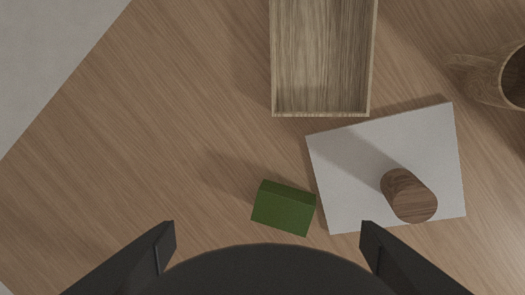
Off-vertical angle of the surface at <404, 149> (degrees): 90
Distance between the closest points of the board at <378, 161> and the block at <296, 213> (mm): 6
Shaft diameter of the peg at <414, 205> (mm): 51
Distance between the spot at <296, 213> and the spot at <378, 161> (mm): 143
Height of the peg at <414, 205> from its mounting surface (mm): 64
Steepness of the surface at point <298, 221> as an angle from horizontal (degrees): 0
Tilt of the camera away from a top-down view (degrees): 19
